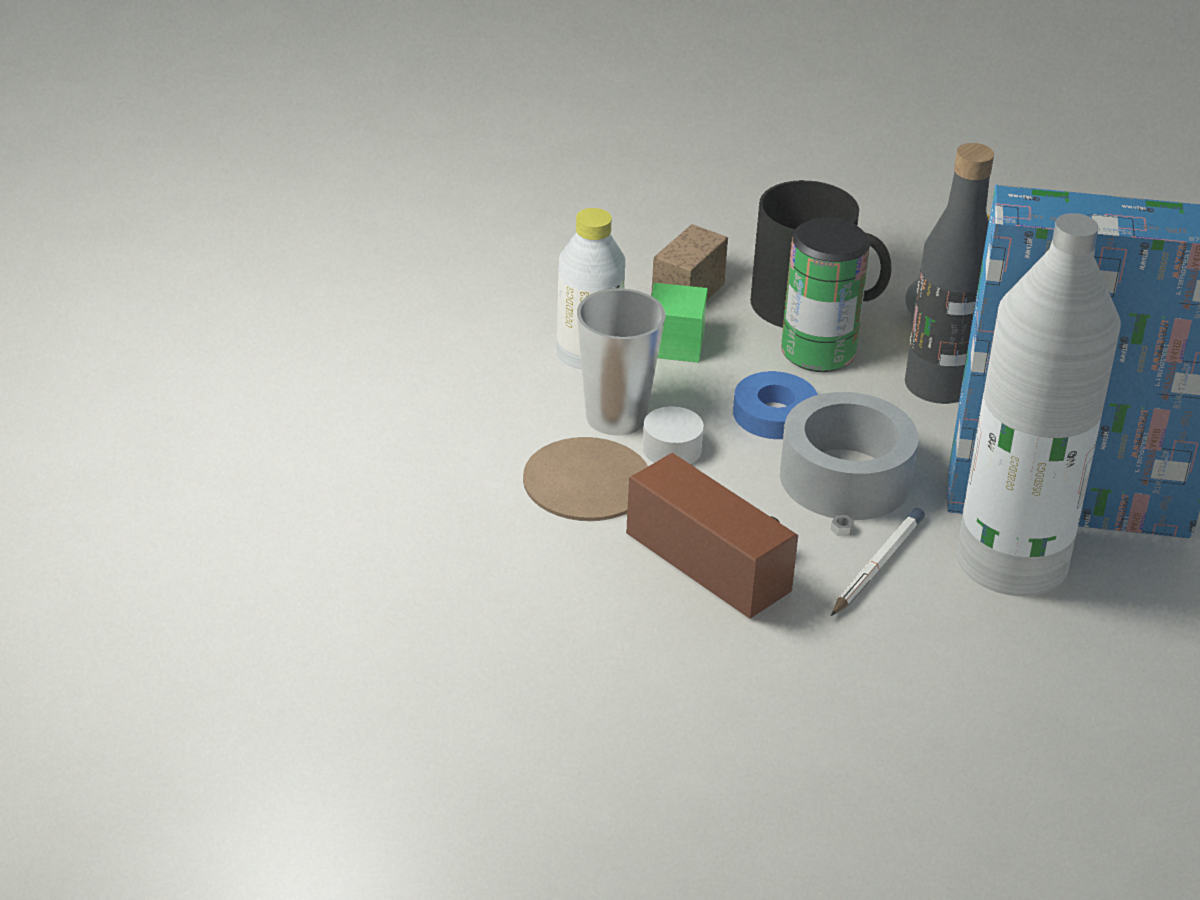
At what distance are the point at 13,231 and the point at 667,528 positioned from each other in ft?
2.437

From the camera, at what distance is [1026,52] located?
246.6cm

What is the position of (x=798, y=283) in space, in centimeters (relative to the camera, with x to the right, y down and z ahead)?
(16.9, -14.2, 194.4)

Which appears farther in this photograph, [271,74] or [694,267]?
[271,74]

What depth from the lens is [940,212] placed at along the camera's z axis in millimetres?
2204

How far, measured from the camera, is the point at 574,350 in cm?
197.1

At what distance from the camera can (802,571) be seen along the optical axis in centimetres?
178.1

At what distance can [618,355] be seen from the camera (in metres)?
1.847

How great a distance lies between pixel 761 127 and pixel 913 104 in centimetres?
17.1

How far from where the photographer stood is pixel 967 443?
1.799 metres

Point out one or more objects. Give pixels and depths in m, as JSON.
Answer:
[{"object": "bottle", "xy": [950, 282], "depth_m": 1.885}]

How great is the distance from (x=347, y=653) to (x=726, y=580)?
29.1 centimetres

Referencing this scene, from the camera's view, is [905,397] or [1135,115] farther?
[1135,115]

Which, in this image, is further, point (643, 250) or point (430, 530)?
point (643, 250)

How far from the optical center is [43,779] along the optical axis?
158.0 centimetres

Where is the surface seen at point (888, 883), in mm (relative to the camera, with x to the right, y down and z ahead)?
(193, 291, 1533)

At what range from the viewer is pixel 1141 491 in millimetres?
1806

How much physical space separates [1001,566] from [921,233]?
1.682 feet
